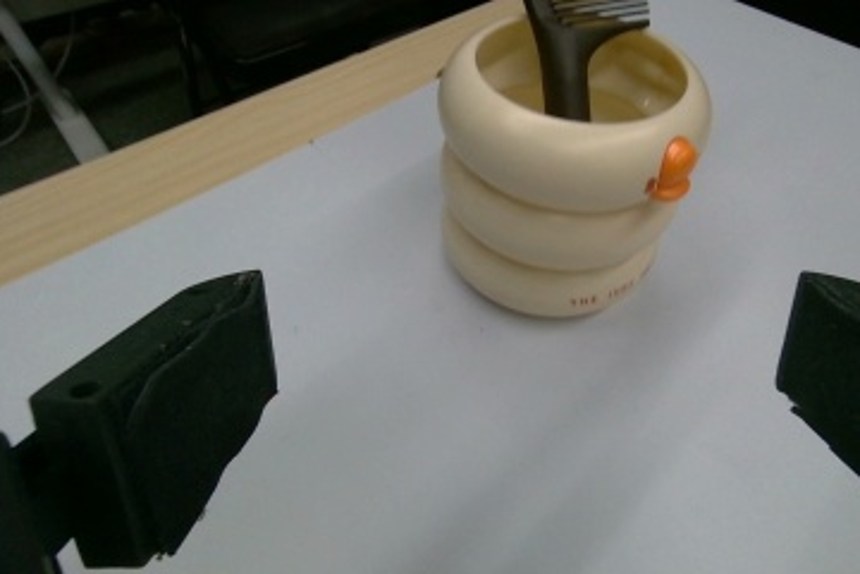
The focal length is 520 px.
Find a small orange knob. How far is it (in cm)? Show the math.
Location: (667, 187)
Edge pixels: (661, 200), (690, 145)
Size in pixels = √((690 - 661)² + (200 - 145)²) = 62 px
Physical size ≈ 2.0 cm
Distance from the camera = focal length × physical size / size in pixels = 520 × 2.0 / 62 = 16.8 cm
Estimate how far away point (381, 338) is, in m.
0.22
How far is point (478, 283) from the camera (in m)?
0.23
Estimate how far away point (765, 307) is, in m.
0.25
